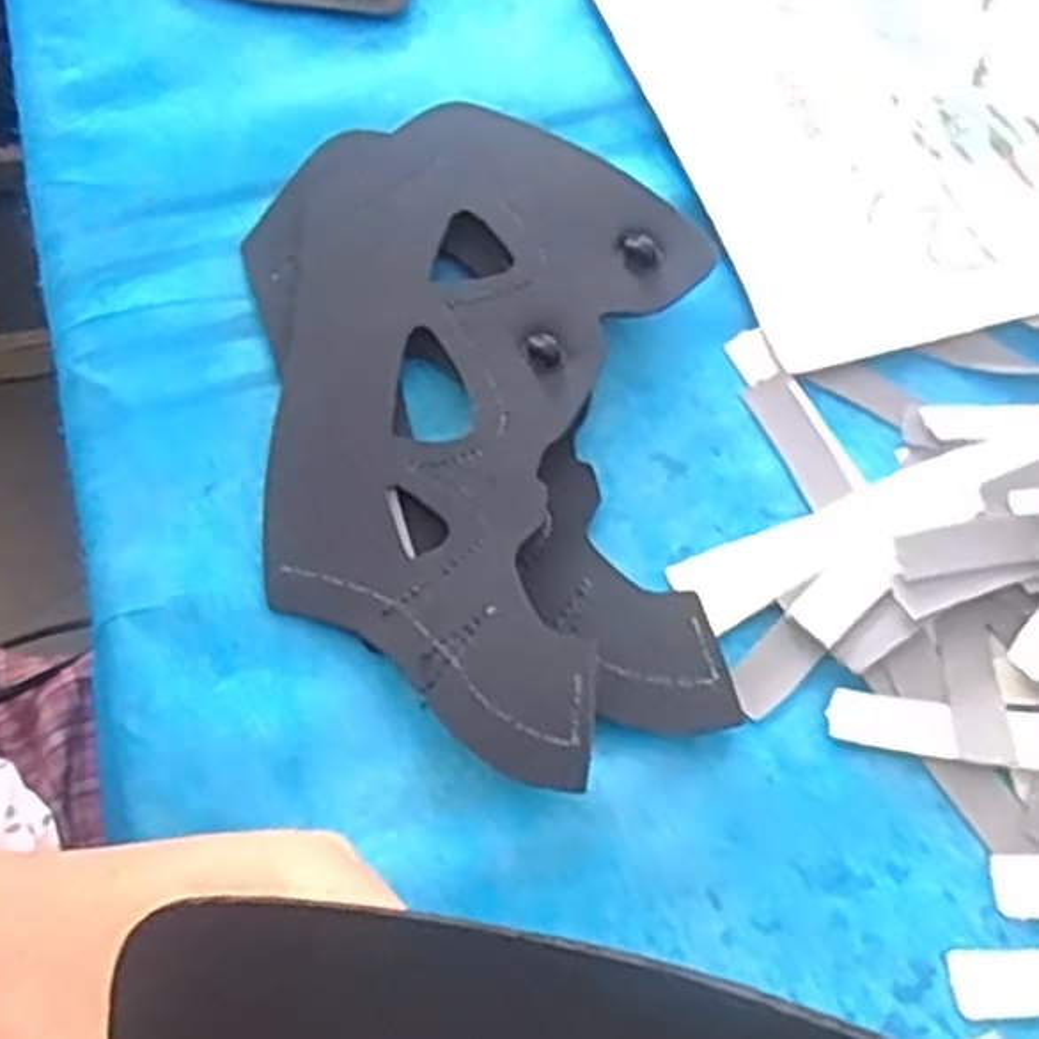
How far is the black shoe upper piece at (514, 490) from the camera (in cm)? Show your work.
Edges: (497, 111), (497, 770)
Actual size ≈ 18.9 cm
Size in the image = 770 - 111 = 659 px
Focal length ≈ 1130 px
Depth = focal length × actual size / size in the image = 1130 × 18.9 / 659 = 32.4 cm
